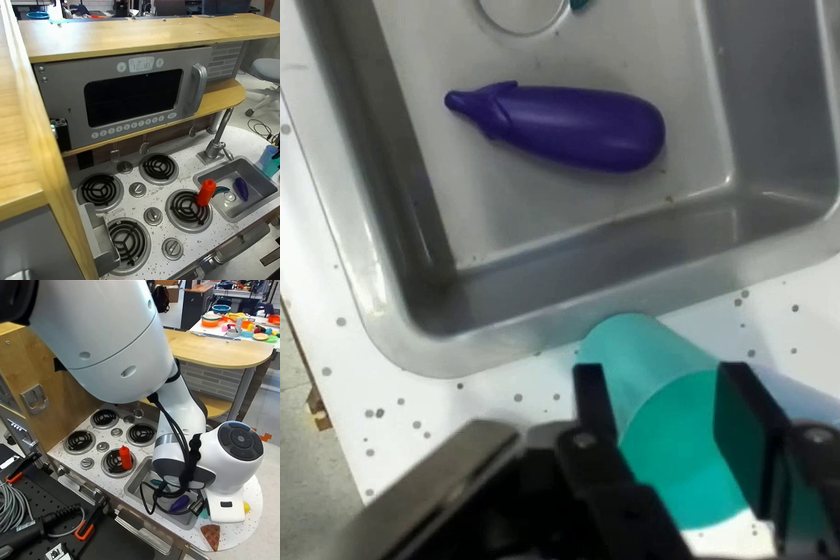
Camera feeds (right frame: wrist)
The distance between the lens and the purple eggplant located at (x=569, y=129) is ten inches.
To grasp the purple eggplant located at (x=569, y=129), the gripper must open about one inch.
The longest visible dimension of the purple eggplant located at (x=569, y=129) is three inches.
